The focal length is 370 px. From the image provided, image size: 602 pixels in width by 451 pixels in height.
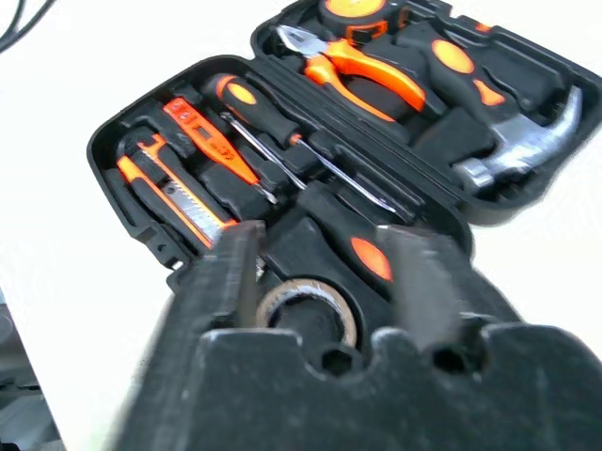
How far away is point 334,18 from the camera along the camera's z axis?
0.296m

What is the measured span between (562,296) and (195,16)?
0.392 m

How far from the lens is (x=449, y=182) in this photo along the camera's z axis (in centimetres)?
21.7

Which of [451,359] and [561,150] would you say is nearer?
[451,359]

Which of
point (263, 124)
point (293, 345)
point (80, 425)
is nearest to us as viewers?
point (293, 345)

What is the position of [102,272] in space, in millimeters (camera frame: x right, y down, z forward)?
(-127, 32, 242)

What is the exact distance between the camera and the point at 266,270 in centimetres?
21.1

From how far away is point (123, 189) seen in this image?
248 millimetres

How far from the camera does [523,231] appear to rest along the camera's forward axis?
221 millimetres

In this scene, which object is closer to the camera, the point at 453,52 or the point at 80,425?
the point at 80,425

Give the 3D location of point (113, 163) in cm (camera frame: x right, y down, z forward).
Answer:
(-13.2, -4.2, 26.7)

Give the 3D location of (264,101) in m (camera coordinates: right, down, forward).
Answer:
(-0.024, -0.086, 0.268)

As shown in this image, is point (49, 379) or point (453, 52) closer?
point (49, 379)

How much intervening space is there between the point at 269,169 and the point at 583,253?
0.189 meters

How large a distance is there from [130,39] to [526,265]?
0.392 m

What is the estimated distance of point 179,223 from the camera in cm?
23.0

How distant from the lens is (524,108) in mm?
242

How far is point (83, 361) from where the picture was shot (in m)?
0.214

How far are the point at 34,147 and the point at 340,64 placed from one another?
25.7 cm

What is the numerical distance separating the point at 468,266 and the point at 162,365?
6.9cm

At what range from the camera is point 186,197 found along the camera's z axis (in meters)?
0.239

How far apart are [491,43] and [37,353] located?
0.365 m

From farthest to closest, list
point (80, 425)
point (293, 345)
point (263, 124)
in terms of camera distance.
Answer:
point (263, 124), point (80, 425), point (293, 345)
